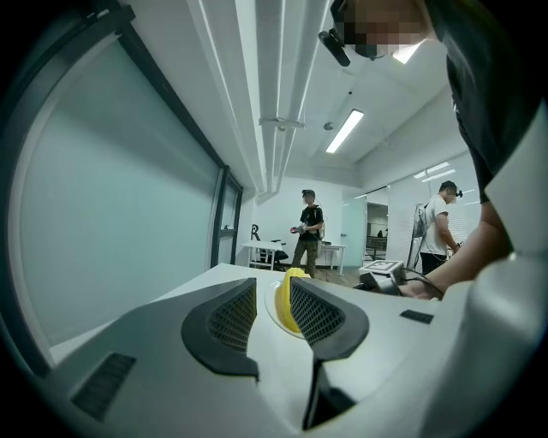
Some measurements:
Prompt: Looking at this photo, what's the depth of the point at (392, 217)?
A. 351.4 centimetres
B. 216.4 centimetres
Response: B

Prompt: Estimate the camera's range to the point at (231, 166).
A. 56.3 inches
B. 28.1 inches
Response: A

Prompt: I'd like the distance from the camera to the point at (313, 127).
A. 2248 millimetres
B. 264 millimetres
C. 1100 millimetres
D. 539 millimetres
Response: A

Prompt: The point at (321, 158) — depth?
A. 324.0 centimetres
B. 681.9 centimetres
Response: A

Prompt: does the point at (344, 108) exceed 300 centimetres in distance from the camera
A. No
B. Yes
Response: A

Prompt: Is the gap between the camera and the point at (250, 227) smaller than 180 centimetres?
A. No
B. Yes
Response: A

